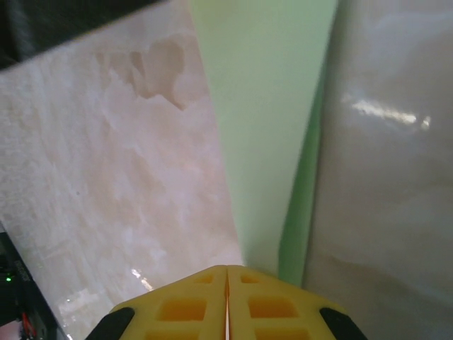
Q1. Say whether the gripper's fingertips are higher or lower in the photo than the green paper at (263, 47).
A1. lower

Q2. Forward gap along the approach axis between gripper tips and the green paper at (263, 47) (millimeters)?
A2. 11 millimeters

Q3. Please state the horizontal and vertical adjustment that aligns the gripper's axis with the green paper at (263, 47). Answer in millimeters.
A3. right 9 millimeters / up 70 millimeters

